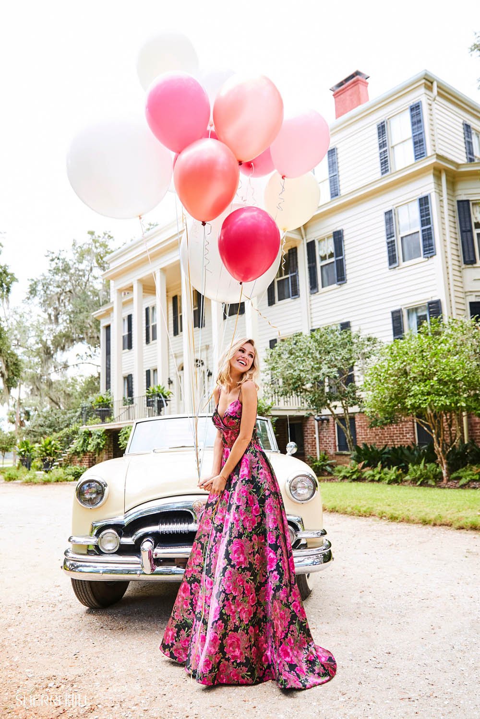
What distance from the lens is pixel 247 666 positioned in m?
2.79

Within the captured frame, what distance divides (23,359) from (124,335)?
11.7 meters

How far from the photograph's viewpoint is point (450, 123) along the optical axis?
1512 centimetres

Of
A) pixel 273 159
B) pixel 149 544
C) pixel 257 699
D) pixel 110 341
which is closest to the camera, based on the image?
pixel 257 699

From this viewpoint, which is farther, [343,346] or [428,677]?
[343,346]

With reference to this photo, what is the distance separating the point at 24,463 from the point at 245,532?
865 inches

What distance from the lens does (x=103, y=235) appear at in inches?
1428

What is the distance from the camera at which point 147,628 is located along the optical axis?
146 inches

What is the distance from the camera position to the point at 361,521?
804 cm

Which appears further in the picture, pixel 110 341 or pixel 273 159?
pixel 110 341

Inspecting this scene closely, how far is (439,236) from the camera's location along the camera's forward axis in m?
13.6

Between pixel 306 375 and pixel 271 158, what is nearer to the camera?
pixel 271 158

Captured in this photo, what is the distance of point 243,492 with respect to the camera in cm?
302

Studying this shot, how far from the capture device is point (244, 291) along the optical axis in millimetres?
4664

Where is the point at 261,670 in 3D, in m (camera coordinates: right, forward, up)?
(0.12, 2.85, -1.65)

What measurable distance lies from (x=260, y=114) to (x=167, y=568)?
3059mm

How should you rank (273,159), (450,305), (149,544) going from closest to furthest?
(149,544) < (273,159) < (450,305)

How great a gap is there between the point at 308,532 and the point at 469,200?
1287cm

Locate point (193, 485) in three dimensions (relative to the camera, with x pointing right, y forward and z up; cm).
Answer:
(-33, 385, -90)

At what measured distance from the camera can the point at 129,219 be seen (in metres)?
4.24

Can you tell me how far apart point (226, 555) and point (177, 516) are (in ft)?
3.13

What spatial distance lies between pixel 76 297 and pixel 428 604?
3333cm

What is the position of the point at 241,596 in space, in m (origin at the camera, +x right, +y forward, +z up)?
(0.01, 2.84, -1.26)
